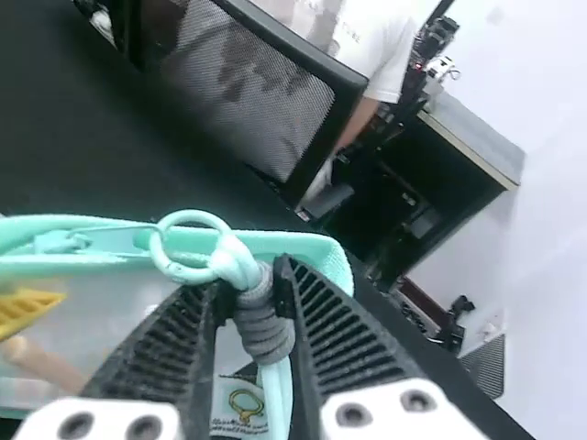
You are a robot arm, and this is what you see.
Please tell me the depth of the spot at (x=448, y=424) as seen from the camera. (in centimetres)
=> About 7.0 centimetres
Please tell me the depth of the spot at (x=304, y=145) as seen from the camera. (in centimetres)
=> About 69.1 centimetres
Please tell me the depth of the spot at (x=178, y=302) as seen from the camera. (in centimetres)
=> About 10.7 centimetres
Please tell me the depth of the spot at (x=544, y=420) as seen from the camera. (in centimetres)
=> About 106.8 centimetres
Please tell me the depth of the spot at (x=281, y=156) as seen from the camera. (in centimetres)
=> About 72.9 centimetres
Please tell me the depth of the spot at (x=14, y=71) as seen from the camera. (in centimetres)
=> About 48.2 centimetres
